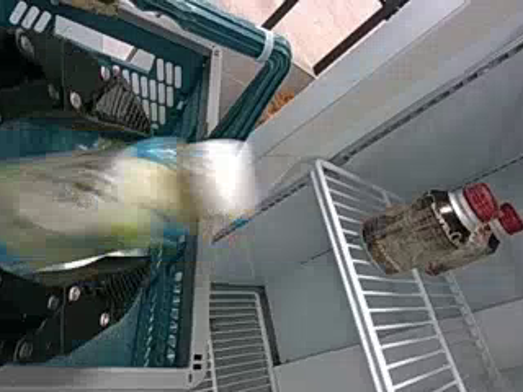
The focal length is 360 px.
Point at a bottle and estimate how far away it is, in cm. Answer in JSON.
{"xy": [420, 231], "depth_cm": 34.6}
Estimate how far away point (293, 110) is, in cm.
37.5
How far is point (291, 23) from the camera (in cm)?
148.0
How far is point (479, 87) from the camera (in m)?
0.366
